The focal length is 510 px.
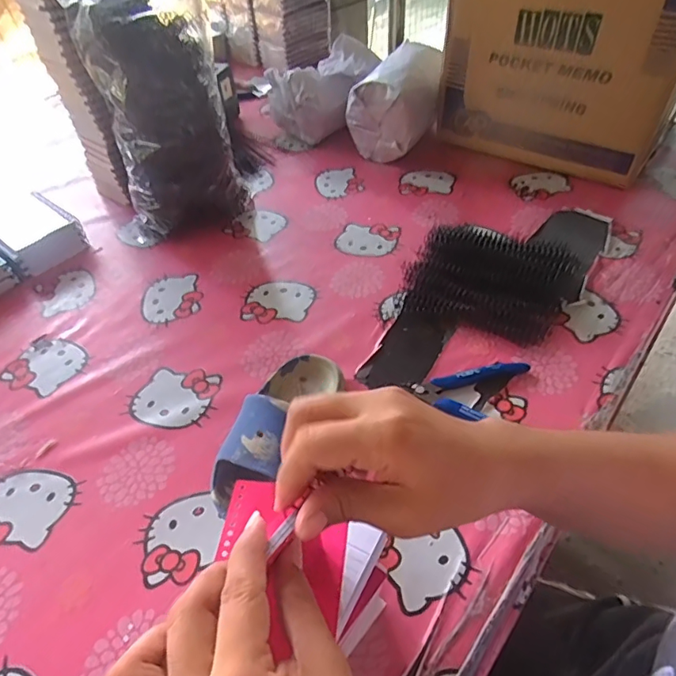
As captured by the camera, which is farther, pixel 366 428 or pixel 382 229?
pixel 382 229

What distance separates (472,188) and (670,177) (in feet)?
0.914

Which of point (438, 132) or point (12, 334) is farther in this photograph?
point (438, 132)

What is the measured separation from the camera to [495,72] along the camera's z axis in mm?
713

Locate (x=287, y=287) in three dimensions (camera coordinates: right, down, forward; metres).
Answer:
(-0.061, -0.061, 0.614)

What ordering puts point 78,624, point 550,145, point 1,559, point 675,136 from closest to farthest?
point 78,624 < point 1,559 < point 550,145 < point 675,136

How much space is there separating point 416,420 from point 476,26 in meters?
0.653

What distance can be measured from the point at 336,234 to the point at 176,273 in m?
0.215

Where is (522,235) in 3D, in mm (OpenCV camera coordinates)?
(234, -130, 645)

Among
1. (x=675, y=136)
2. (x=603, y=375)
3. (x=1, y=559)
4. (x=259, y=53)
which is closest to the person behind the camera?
(x=1, y=559)

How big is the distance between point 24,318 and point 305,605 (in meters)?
0.537

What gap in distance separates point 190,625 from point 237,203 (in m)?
0.612

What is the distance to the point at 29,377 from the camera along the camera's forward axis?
538mm

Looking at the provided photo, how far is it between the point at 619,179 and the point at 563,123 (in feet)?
0.360

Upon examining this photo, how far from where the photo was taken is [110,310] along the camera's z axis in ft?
1.977

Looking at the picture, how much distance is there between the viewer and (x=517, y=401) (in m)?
0.479

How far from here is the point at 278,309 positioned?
590mm

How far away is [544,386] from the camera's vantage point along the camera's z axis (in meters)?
0.489

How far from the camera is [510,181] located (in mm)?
750

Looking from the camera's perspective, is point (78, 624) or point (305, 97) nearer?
point (78, 624)

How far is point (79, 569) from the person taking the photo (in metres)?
0.398

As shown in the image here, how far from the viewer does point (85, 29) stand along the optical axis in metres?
0.540

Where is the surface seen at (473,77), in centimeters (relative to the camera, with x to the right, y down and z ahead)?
(19.6, -37.6, 73.5)
